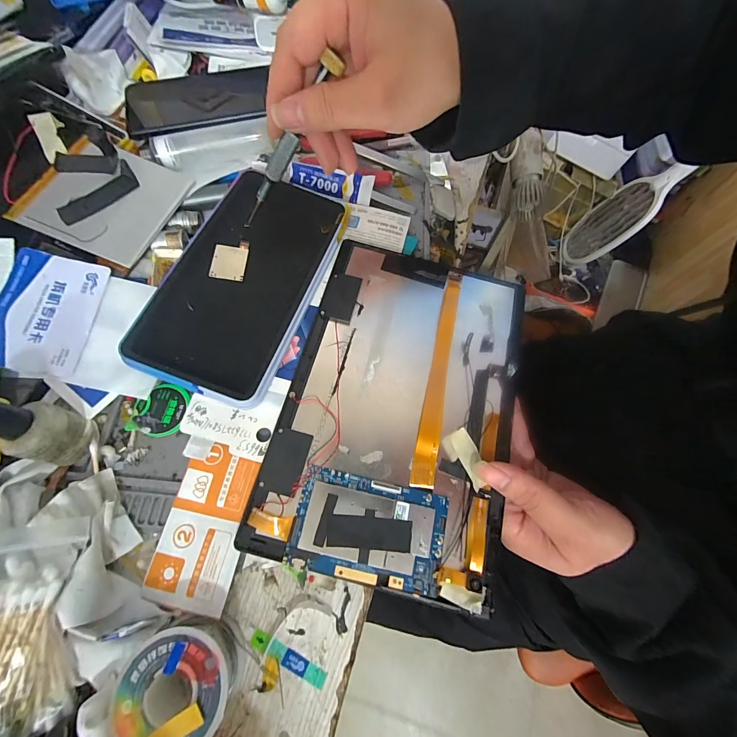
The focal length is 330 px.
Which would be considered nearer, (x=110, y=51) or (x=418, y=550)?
(x=418, y=550)

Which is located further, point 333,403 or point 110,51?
point 110,51

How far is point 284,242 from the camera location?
27.1 cm

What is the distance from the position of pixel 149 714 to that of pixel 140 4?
59.4cm

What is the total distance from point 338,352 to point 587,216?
0.941 metres

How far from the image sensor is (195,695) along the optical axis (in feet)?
0.529

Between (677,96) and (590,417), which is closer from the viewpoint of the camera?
(677,96)

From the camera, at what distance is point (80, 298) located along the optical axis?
23.4cm

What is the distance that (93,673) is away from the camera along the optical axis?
17.4cm

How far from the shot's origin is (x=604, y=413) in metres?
0.325

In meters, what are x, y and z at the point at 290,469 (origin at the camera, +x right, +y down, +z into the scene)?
(-0.050, 0.064, 0.209)

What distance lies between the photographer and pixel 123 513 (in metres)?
0.208

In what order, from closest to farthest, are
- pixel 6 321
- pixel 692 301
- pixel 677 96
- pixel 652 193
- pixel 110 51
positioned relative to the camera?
pixel 6 321 → pixel 677 96 → pixel 110 51 → pixel 692 301 → pixel 652 193

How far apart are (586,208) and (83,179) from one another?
1047mm

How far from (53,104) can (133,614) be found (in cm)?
40.2

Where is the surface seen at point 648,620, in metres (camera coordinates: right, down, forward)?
(0.160, 0.144, 0.187)

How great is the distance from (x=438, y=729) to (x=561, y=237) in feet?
4.050

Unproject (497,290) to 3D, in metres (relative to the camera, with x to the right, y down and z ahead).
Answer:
(0.107, -0.064, 0.270)

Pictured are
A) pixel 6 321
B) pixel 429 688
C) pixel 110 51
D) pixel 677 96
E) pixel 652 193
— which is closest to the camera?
pixel 6 321

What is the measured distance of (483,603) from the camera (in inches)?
7.51

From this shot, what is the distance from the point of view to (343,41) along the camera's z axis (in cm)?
17.4

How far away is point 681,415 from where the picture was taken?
0.294 m

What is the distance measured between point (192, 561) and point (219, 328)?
5.95 inches
